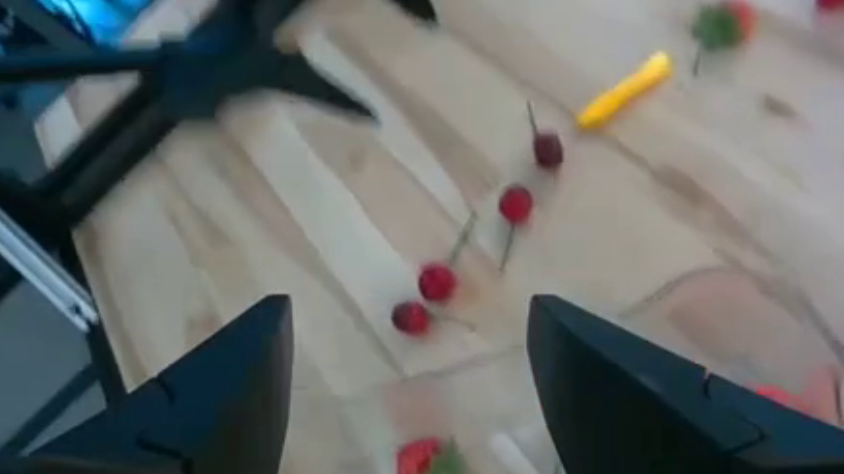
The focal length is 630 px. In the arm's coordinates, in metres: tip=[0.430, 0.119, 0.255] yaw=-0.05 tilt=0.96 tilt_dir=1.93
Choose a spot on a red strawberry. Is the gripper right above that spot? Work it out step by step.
Red strawberry: at (424, 469)
Spot straight below the gripper: (652, 467)
Offset right in the image: about -0.105 m
Offset up in the image: about 0.002 m
Image right, in the arm's axes = (cos(yaw), sin(yaw)) = (cos(-0.05), sin(-0.05)) = (0.999, -0.050)
Image up, in the arm's axes = (-sin(yaw), cos(yaw)) = (0.050, 0.999)
Move = offset right * image right + offset up * image up = -0.105 * (0.999, -0.050) + 0.002 * (0.050, 0.999) = (-0.105, 0.007) m
New position = tip + move = (0.430, 0.119) + (-0.105, 0.007) = (0.325, 0.126) m
Length of the move = sqrt((-0.105)^2 + 0.007^2) = 0.105 m
Lined up (within 0.02 m)? 0.105 >= 0.02, so no
